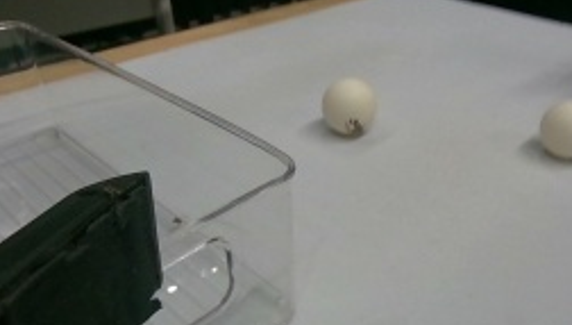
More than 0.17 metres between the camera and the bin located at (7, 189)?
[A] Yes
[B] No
[A]
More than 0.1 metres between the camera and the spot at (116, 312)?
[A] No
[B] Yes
[A]
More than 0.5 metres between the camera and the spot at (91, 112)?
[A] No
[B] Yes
[A]
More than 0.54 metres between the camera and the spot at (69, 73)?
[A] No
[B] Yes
[A]
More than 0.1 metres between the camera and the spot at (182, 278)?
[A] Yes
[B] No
[A]
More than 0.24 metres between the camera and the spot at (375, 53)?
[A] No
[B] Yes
[B]
